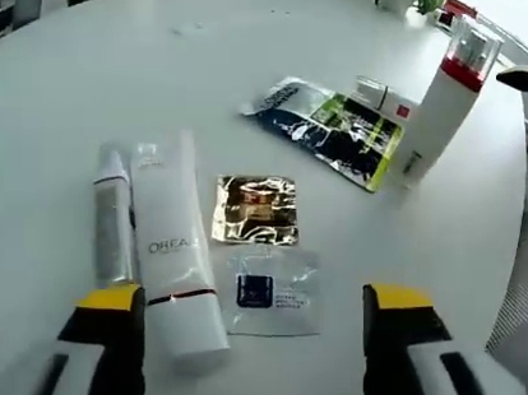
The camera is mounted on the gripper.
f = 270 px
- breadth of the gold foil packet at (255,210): 6.3 centimetres
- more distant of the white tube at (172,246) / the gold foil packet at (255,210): the gold foil packet
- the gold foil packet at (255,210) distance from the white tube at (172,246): 7.5 centimetres
